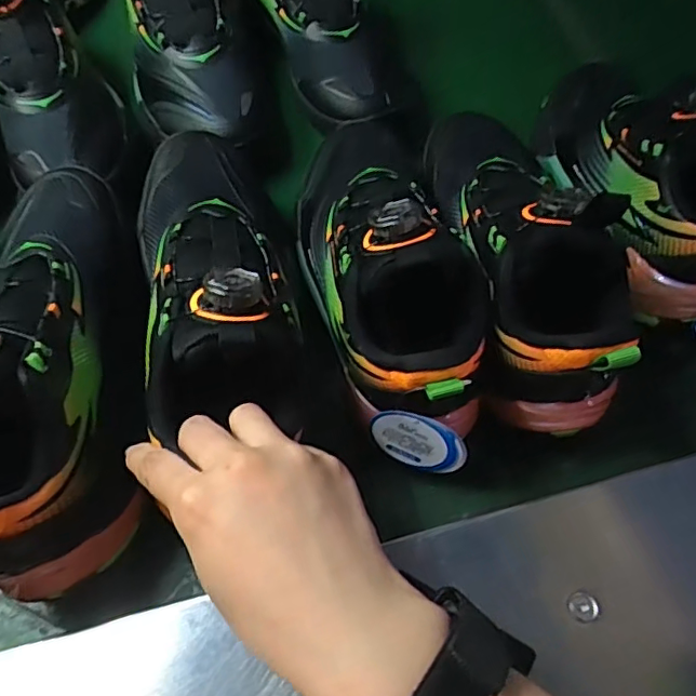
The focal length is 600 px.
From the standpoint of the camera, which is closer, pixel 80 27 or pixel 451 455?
pixel 451 455

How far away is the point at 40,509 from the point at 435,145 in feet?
1.152

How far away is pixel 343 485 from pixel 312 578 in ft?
0.146

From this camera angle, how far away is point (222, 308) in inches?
11.27

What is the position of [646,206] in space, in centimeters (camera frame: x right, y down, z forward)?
(18.9, -8.9, 38.0)

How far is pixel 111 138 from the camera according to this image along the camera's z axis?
464mm

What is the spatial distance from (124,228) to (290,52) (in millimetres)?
223

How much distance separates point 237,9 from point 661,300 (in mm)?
478

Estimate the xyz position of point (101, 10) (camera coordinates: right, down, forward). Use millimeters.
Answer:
(-249, -340, 607)

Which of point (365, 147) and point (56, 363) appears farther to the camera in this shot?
point (365, 147)

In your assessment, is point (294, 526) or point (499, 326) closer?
point (294, 526)

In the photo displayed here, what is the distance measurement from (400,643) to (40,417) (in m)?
0.190

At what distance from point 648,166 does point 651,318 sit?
0.099 metres

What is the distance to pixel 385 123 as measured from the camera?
0.454 metres

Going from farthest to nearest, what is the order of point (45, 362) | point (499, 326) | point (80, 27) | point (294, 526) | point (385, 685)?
1. point (80, 27)
2. point (499, 326)
3. point (45, 362)
4. point (294, 526)
5. point (385, 685)

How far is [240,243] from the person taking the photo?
352 millimetres

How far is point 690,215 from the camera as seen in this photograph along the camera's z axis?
369mm

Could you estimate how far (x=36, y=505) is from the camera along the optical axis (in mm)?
274

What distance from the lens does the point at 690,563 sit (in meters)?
0.425

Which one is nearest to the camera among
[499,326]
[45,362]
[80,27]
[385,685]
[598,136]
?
[385,685]

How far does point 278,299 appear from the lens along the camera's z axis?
0.334 metres

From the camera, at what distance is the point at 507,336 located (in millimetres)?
331

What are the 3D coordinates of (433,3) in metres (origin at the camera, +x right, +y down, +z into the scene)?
(0.102, -0.407, 0.712)
